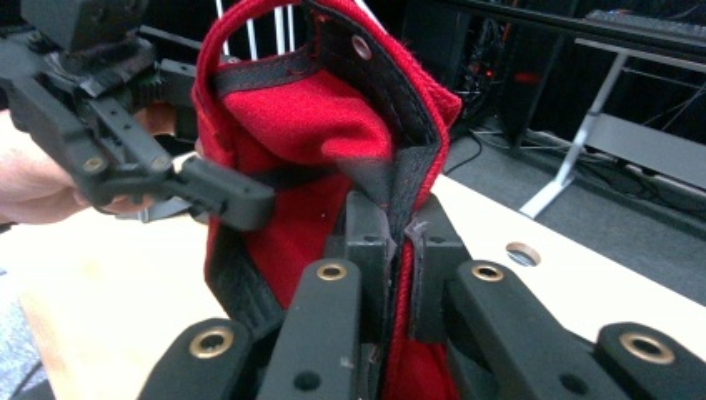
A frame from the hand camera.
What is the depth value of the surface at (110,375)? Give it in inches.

Close to 13.8 inches.

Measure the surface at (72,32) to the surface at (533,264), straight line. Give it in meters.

Best guess: 0.539 meters.

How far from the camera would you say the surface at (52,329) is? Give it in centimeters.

38.6 centimeters, roughly.

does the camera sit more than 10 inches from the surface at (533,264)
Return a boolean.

true

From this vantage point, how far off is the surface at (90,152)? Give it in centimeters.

The surface at (90,152) sits about 14.0 centimeters away.

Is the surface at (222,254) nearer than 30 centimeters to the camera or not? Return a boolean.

true

